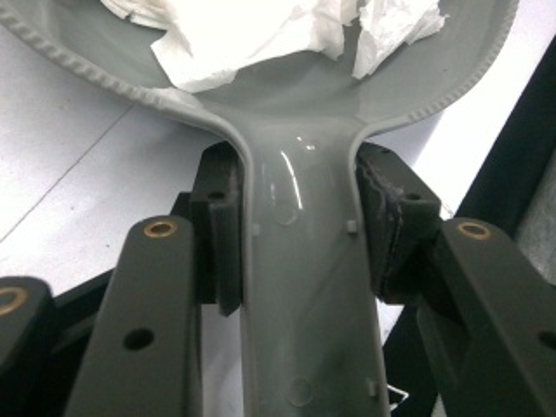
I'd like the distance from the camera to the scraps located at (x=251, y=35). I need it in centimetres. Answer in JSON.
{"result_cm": 10.6}
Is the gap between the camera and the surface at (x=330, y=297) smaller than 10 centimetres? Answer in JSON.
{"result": true}
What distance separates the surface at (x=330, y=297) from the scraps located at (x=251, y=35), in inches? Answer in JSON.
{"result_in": 2.9}
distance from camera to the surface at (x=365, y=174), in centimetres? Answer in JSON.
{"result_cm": 9.1}
